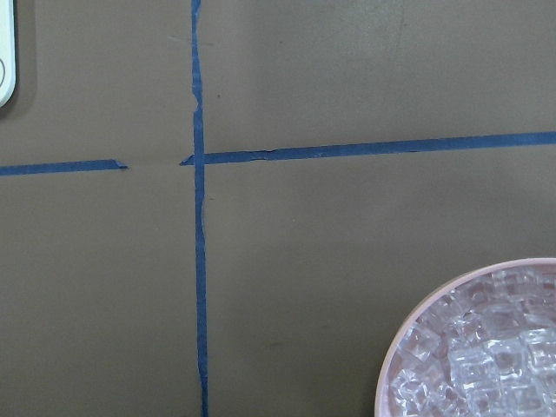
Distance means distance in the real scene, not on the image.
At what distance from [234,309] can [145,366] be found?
0.106 m

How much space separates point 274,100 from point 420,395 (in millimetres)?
267

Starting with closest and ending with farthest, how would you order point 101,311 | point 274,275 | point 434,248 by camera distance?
point 434,248, point 274,275, point 101,311

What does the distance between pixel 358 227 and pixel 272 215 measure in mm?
77

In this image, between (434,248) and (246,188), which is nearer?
(434,248)

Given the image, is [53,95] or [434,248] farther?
[53,95]

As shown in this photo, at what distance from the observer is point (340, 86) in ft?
1.164

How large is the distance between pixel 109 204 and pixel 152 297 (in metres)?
0.101

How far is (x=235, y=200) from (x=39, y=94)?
23.7 cm

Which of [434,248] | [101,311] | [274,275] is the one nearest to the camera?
[434,248]

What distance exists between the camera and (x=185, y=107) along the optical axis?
1.252ft

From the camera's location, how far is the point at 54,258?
407 mm

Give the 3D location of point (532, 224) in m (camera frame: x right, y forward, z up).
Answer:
(0.205, 0.324, -0.014)

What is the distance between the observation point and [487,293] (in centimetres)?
28.2

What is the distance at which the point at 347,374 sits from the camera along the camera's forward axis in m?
0.351

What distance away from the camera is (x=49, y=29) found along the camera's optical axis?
0.411 meters

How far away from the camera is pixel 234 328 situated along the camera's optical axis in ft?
1.217

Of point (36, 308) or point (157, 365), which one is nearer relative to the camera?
point (157, 365)

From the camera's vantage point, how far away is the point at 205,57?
0.378m

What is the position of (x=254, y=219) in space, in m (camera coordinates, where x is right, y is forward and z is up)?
(-0.022, 0.369, -0.011)

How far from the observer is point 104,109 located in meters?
0.398

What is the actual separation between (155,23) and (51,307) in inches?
11.85

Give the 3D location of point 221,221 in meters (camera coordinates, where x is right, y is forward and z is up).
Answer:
(-0.053, 0.374, -0.013)
